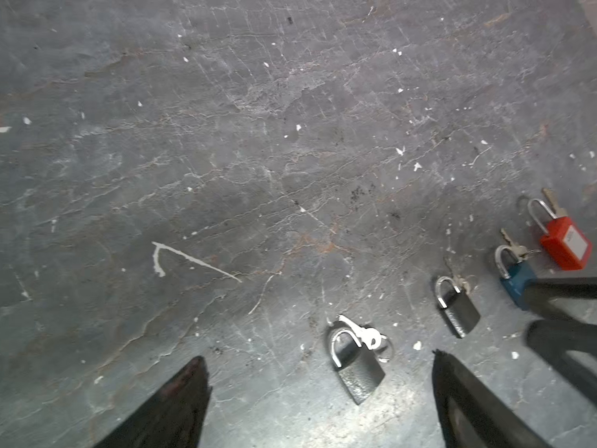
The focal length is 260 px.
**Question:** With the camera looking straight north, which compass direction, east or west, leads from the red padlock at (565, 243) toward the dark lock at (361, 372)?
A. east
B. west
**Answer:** B.

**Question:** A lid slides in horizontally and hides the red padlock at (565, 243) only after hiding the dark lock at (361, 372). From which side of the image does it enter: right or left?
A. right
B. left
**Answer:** B.

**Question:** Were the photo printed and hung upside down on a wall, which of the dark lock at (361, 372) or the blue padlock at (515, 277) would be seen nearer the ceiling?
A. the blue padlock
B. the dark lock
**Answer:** B.

